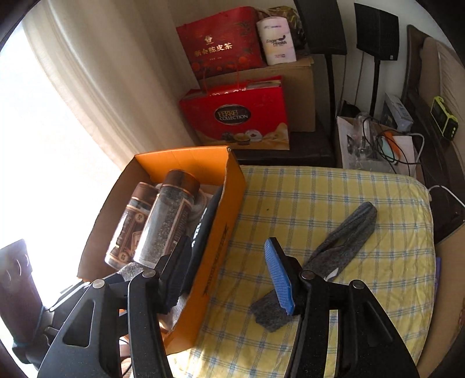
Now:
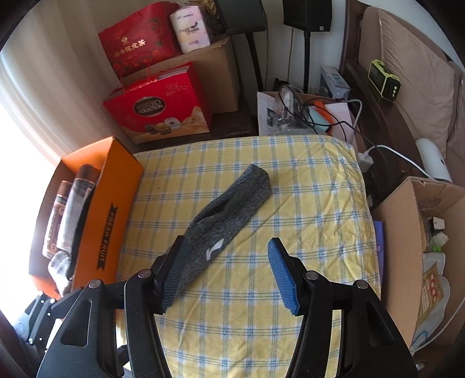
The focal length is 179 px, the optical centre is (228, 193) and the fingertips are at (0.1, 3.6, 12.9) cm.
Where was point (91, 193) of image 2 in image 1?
[214, 210]
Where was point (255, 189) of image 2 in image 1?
[366, 224]
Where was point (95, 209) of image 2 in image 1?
[215, 229]
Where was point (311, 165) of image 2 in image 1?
[401, 204]
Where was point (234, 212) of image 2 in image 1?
[348, 244]
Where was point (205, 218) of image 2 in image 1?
[329, 249]
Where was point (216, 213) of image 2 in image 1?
[338, 244]
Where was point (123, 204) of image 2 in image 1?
[231, 223]
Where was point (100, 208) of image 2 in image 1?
[218, 229]
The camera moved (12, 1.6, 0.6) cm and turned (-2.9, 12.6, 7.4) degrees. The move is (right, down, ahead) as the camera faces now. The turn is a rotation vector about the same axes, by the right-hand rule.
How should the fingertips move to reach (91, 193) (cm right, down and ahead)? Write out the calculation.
Match in image 1: (214, 210)
Lens distortion: too large to triangulate
Depth ≈ 18.3 cm
Right of the camera ≈ -17.7 cm
Down from the camera ≈ 0.0 cm
Offset = (right, down, depth) - fingertips = (-17.7, 0.0, 18.3) - (0.1, 3.6, 12.9) = (-17.8, -3.6, 5.4) cm
Between the fingers? no
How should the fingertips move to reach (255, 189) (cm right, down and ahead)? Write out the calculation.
Match in image 1: (366, 224)
Lens distortion: too large to triangulate
Depth ≈ 23.1 cm
Right of the camera = (x - centre x) × depth / focal length = (255 - 228) × 23.1 / 179 = 3.5 cm
Down from the camera = (y - centre y) × depth / focal length = (189 - 193) × 23.1 / 179 = -0.5 cm
Offset = (right, down, depth) - fingertips = (3.5, -0.5, 23.1) - (0.1, 3.6, 12.9) = (3.4, -4.1, 10.2) cm
Between the fingers? no
